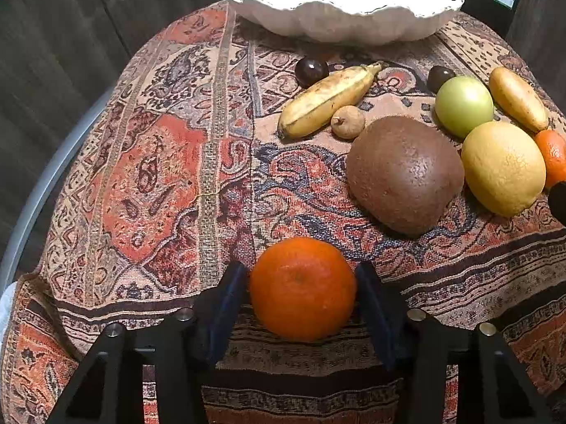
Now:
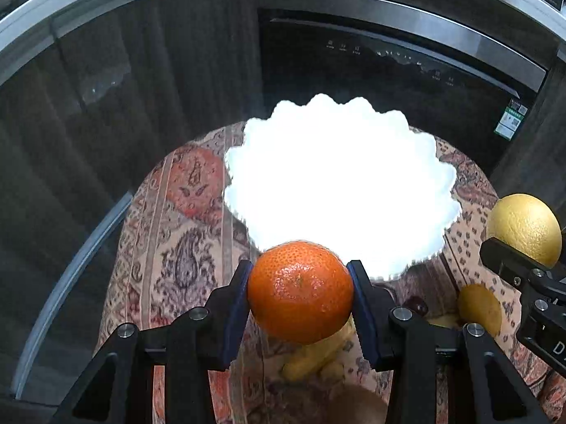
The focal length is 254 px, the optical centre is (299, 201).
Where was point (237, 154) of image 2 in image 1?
out of view
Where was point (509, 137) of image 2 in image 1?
[510, 6]
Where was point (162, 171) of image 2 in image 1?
[166, 30]
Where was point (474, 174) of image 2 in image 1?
[480, 25]
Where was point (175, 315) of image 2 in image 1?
[158, 106]
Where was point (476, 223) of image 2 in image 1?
[490, 50]
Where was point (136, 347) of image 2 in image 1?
on the gripper
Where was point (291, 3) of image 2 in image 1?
out of view
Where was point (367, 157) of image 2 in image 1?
out of view
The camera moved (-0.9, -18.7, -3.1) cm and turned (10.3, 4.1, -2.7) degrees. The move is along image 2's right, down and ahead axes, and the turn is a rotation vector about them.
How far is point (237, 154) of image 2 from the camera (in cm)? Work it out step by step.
Same point in image 1: out of view, so can't triangulate
Depth by eye ≈ 30.0 cm
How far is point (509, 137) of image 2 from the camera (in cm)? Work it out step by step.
Same point in image 1: (510, 6)
Lens distortion: too large to triangulate
Depth by eye ≈ 37.1 cm
